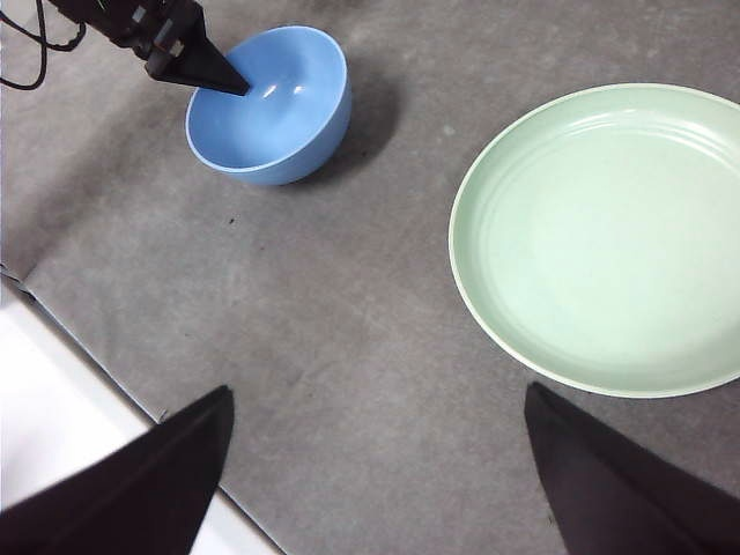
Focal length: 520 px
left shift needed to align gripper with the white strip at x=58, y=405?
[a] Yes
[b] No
[a]
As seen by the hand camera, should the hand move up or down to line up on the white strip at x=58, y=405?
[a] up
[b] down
[b]
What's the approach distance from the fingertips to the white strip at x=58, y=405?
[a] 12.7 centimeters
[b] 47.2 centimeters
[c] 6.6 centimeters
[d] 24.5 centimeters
[d]
